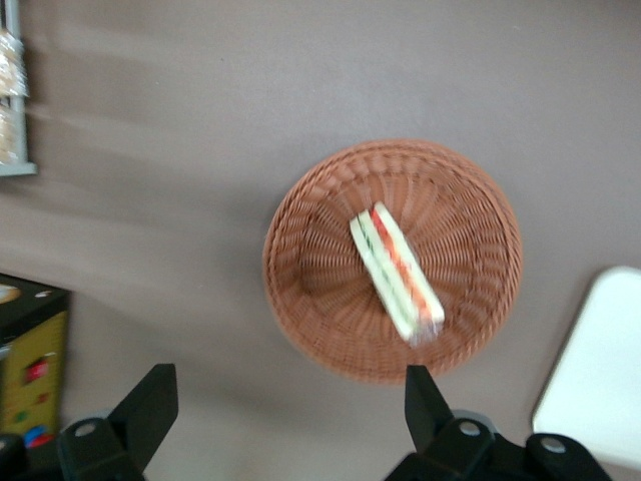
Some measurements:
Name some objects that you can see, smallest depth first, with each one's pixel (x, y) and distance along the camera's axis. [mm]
- wrapped sandwich: [416, 311]; 383 mm
- black and yellow box: [33, 316]; 454 mm
- brown wicker basket: [462, 228]; 474 mm
- white tray: [592, 396]; 533 mm

